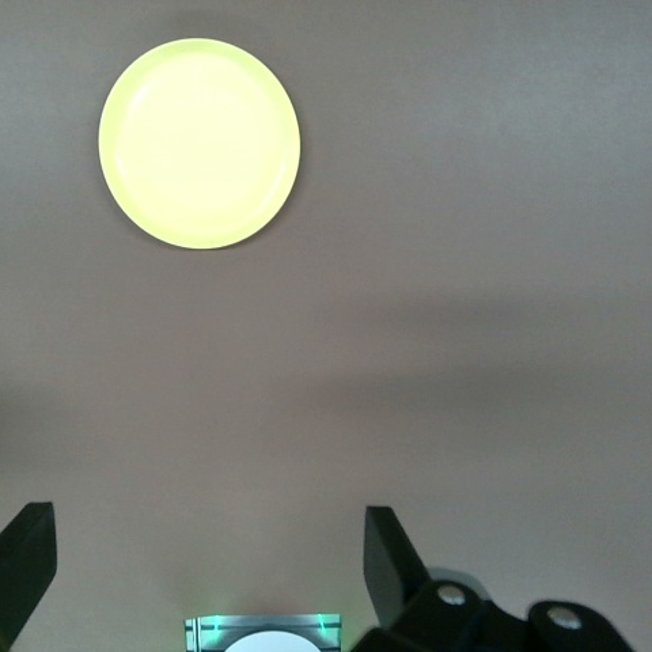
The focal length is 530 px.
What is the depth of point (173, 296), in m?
0.537
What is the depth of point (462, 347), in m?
0.555
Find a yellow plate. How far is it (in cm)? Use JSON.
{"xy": [200, 143], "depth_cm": 49.4}
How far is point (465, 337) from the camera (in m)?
0.552
